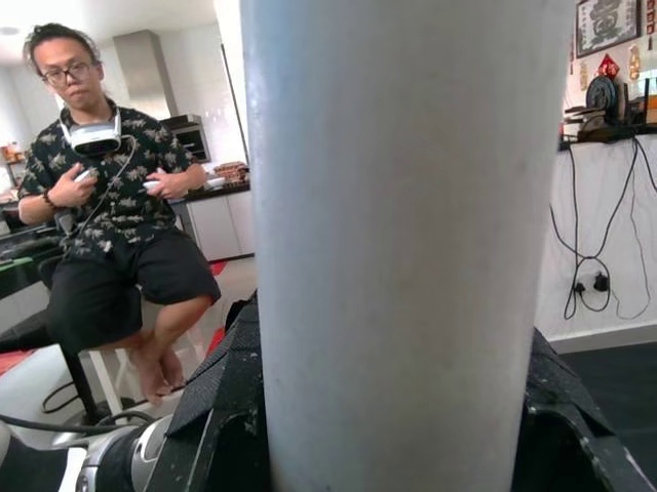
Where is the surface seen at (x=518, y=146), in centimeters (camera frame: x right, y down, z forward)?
(2.4, -1.2, 5.1)

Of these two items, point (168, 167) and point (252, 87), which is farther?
point (168, 167)

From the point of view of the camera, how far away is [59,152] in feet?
4.430

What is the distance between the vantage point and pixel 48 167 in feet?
4.437

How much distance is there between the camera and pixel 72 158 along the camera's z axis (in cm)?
136.2

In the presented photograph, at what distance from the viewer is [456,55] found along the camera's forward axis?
0.046 m

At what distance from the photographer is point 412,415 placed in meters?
0.055

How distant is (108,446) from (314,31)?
32.7 centimetres

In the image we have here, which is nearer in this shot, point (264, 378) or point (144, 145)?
point (264, 378)

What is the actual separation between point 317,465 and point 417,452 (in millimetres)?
14

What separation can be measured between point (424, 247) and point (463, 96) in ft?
0.061

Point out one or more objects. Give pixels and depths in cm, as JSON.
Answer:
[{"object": "seated person", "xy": [114, 205], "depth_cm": 141.2}]

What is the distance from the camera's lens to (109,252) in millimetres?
1357

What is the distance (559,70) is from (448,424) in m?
0.048

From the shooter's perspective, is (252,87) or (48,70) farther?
(48,70)

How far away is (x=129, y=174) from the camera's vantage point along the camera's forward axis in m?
1.422

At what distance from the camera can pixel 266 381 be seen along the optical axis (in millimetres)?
61

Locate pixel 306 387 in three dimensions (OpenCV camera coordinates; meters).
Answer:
(-0.003, 0.020, 0.056)
